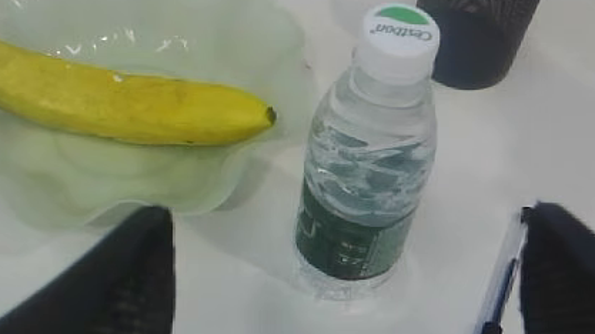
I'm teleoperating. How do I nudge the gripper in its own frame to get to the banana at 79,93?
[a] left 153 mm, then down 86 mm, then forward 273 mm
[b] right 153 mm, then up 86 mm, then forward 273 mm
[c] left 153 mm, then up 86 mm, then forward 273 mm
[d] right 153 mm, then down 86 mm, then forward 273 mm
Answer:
a
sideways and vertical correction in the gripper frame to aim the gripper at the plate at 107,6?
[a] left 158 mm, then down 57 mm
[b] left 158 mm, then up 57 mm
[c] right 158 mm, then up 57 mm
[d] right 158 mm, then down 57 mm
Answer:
a
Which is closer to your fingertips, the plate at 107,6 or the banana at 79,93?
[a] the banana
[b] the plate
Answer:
a
